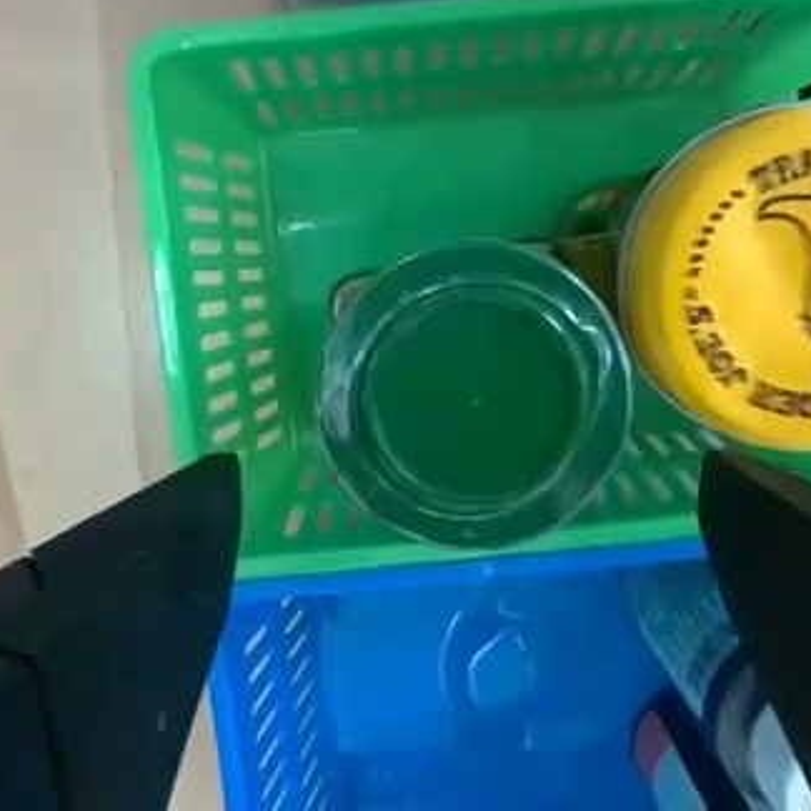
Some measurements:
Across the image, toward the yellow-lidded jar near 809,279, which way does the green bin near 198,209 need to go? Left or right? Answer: Right.
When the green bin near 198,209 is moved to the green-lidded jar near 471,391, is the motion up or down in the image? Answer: Down.
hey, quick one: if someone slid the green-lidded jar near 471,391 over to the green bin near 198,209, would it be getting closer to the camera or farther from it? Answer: Farther.
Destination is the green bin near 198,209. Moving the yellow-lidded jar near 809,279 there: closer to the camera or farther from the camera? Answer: Farther.
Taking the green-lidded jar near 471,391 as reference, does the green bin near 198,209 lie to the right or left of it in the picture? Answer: Left.
